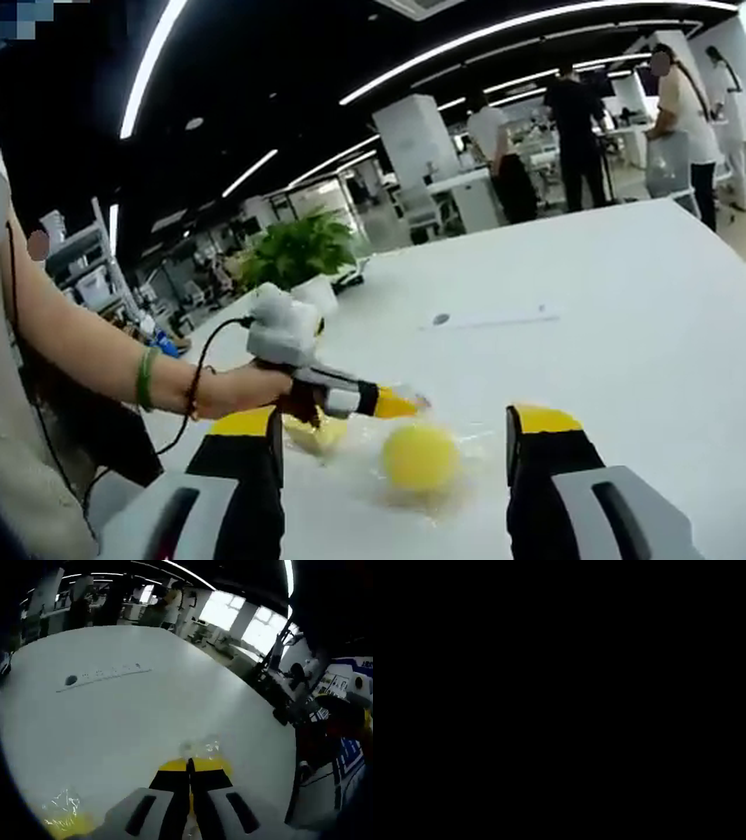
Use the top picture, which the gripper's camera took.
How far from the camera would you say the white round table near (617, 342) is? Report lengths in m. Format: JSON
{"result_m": 0.312}
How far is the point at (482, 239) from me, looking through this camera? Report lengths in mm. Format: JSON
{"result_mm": 1000}
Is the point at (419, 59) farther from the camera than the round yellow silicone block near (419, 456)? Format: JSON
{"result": true}
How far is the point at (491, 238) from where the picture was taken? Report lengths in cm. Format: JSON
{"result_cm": 96.8}
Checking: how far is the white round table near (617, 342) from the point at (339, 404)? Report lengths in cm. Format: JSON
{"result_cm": 38.6}
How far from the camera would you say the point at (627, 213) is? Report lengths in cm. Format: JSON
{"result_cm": 64.7}
